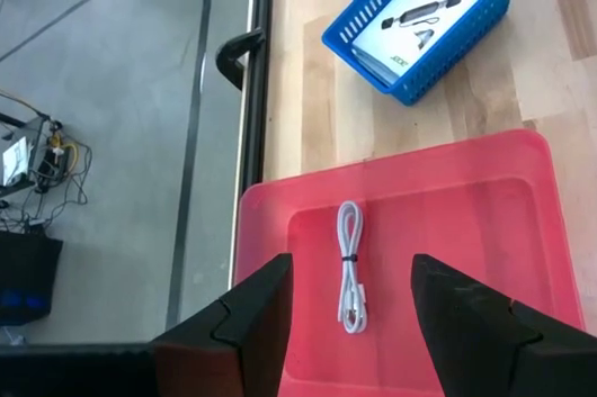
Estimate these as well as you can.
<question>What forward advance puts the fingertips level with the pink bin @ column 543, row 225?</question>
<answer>6.3 inches</answer>
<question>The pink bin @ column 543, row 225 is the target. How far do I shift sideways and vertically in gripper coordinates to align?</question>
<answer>6.3 inches right; 2.1 inches down</answer>
